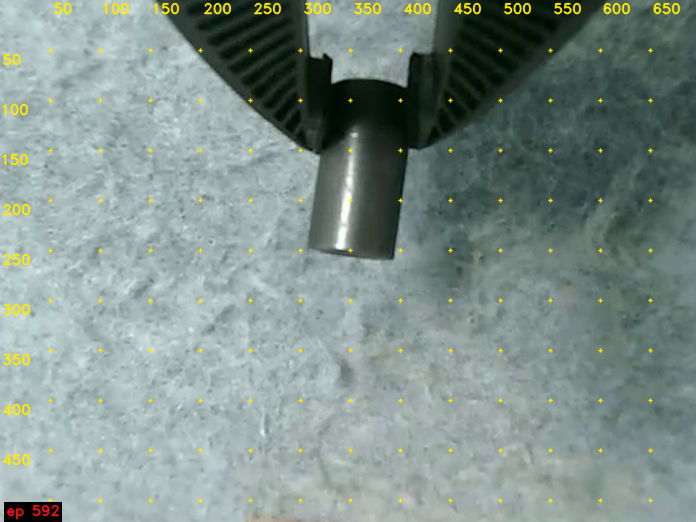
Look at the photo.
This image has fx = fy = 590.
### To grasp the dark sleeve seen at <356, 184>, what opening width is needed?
0.7 in

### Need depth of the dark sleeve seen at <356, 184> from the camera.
4.8 in

